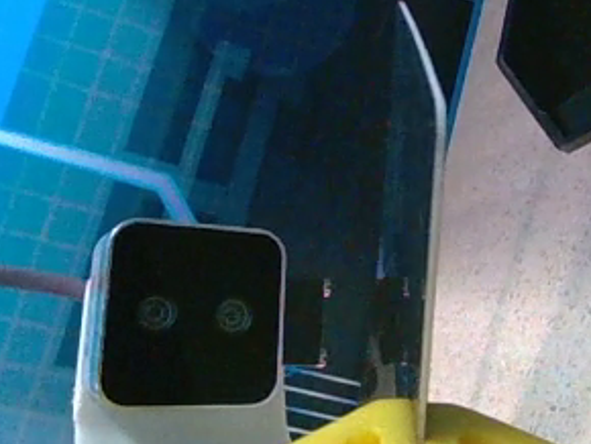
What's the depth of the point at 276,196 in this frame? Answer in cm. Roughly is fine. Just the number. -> 81
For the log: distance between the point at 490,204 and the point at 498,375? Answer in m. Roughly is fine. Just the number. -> 0.15
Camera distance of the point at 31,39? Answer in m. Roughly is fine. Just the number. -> 0.78
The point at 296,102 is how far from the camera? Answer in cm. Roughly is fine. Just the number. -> 82
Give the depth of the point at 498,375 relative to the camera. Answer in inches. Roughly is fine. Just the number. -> 20
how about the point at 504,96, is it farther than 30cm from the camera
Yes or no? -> Yes.
